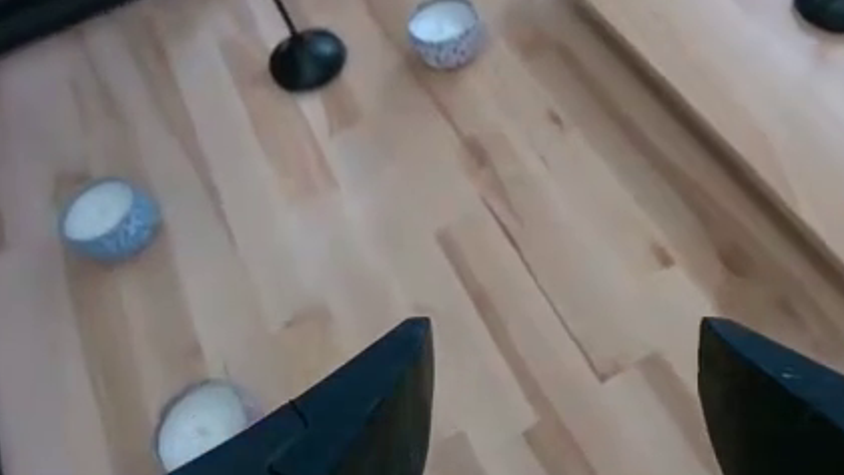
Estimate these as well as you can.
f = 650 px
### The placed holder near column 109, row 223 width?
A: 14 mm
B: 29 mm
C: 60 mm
C

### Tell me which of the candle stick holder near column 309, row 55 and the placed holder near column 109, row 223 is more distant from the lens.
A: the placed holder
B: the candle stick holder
B

